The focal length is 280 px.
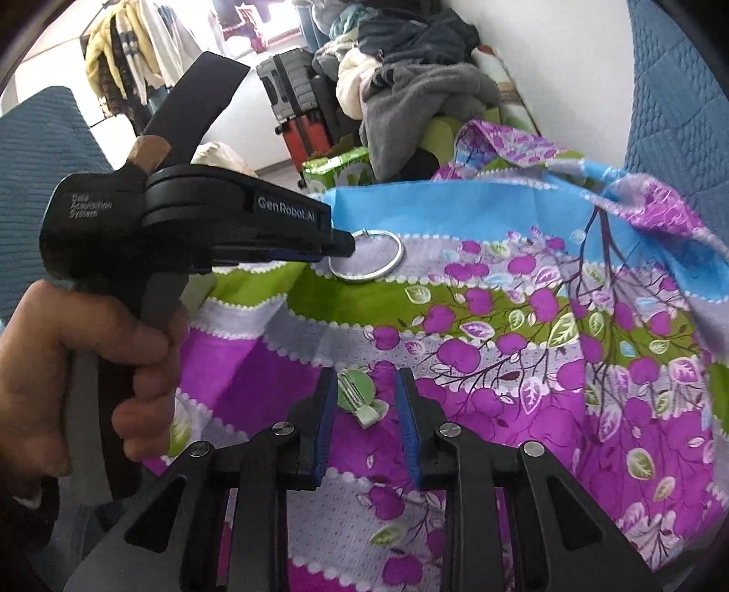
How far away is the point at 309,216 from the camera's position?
11.3 cm

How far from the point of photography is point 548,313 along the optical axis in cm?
15.2

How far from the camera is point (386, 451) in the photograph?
0.425 ft

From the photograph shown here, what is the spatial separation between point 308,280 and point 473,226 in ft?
0.501

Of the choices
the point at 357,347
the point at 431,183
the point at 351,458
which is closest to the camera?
the point at 351,458

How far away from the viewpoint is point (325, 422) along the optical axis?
86 mm

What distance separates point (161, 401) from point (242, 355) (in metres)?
0.071

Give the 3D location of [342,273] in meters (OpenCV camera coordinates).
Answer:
(-0.017, -0.026, 0.231)

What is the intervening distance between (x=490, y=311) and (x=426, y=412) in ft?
0.360

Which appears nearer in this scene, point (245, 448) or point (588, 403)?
point (245, 448)

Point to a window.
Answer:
[282,18]

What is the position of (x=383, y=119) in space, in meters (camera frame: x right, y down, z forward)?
(0.045, -0.394, 0.501)

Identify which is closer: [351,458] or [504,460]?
[504,460]

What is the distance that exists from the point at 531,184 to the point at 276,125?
2.212m

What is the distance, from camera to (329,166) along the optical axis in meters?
0.653

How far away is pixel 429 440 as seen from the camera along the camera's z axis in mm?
76

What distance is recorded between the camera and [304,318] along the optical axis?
0.206 metres

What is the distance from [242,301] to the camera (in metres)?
0.243
